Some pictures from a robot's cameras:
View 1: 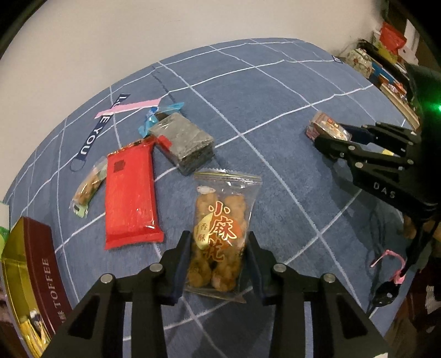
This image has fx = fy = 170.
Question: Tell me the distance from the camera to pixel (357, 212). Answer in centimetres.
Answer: 12.7

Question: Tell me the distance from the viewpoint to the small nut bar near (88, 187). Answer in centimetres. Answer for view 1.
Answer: 14.9

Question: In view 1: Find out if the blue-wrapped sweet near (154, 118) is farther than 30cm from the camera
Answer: No

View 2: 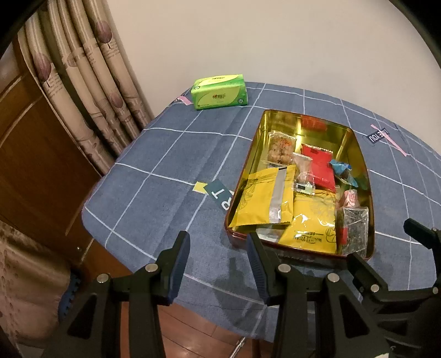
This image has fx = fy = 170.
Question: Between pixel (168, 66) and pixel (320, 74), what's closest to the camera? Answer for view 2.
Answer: pixel (320, 74)

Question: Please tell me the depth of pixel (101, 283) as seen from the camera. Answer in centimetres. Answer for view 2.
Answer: 5.7

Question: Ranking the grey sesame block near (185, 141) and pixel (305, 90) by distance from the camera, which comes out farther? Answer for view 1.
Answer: pixel (305, 90)

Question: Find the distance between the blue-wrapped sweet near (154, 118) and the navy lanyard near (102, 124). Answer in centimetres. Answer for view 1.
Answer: 12.7

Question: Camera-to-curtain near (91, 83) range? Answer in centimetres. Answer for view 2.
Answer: 45.4

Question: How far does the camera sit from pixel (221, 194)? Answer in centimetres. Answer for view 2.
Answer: 24.3

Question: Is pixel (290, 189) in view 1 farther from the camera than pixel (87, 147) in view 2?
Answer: No

